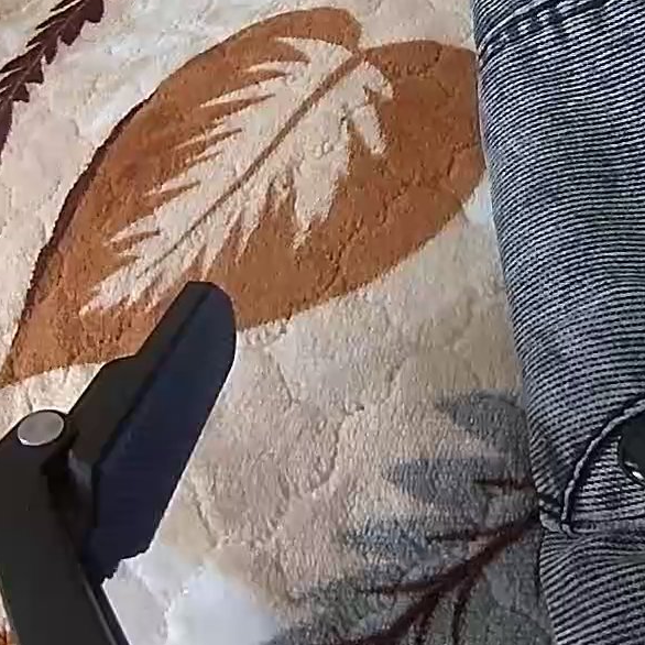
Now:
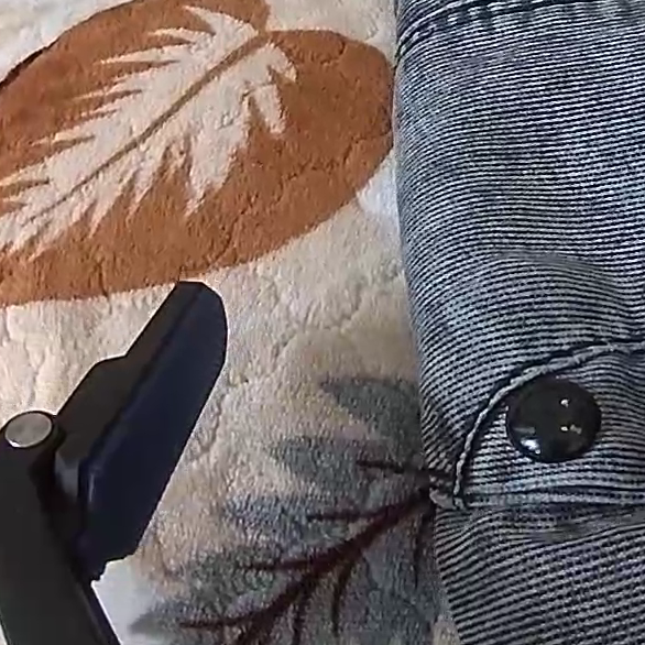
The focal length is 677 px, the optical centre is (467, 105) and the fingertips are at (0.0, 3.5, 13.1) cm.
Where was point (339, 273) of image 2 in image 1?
[450, 289]
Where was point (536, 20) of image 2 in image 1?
[605, 11]
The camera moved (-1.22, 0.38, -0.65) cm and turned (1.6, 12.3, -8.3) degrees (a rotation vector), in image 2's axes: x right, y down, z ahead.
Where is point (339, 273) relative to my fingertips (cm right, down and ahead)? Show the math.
Match in image 1: (450, 289)
Lens distortion: small
Corrected for the turn = (450, 289) rotated by (-1.6, -12.3, 8.3) degrees = (272, 301)
Disparity in x = 272 - 339 = -67 px
Pixels from centre = 272 - 467 = -195 px
Depth = (focal length * move right - pixels from centre * move ahead) / disparity = (677 * (-1.22) - (-195) * (-0.65)) / (-67) = (-825.94 - 126.75) / (-67) = -952.69 / (-67) = 14.2 cm
Right of the camera ~ -2.8 cm
Down from the camera ~ 3.7 cm
Offset = (right, down, depth) - fingertips = (-2.8, 3.7, 14.2) - (0.0, 3.5, 13.1) = (-2.8, 0.2, 1.1) cm
Between the fingers? maybe
